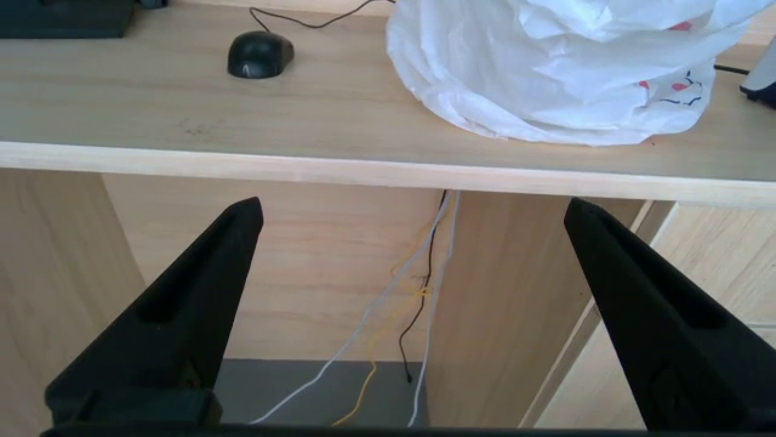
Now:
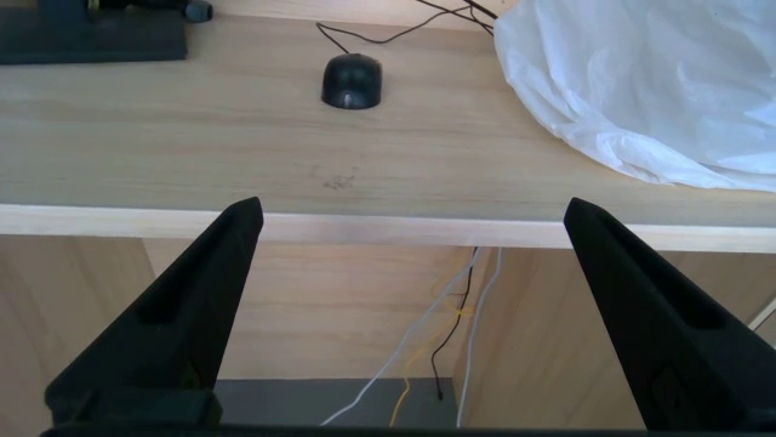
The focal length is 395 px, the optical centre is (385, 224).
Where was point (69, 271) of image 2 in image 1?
[38, 234]
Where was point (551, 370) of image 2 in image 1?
[483, 342]
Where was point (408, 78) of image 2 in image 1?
[319, 55]
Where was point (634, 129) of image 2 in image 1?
[473, 89]
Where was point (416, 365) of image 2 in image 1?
[380, 348]
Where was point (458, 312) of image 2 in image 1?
[421, 294]
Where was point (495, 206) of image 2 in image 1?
[329, 149]
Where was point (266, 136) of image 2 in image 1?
[162, 96]
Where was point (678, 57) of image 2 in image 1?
[491, 23]
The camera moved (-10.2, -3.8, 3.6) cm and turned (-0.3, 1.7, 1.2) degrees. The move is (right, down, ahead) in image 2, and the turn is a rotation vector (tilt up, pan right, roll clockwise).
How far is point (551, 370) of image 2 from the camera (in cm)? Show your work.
Same point in image 1: (483, 342)
Lens distortion: small
With the camera's turn undone = (483, 342) rotated by (0.3, -1.7, -1.2) degrees = (473, 337)
Parallax in x = 473 - 551 = -78 px
Pixels from centre = 473 - 385 = 88 px
Depth = (focal length × move right - pixels from centre × move ahead) / parallax = (395 × (-10.2) - 88 × 3.6) / (-78) = (-4029 - 316.8) / (-78) = -4345.8 / (-78) = 55.7 cm
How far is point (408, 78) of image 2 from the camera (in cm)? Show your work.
Same point in image 1: (319, 55)
Lens distortion: small
With the camera's turn undone = (319, 55) rotated by (0.3, -1.7, -1.2) degrees = (303, 53)
Parallax in x = 303 - 408 = -105 px
Pixels from centre = 303 - 385 = -82 px
Depth = (focal length × move right - pixels from centre × move ahead) / parallax = (395 × (-10.2) - (-82) × 3.6) / (-105) = (-4029 - (-295.2)) / (-105) = -3733.8 / (-105) = 35.6 cm
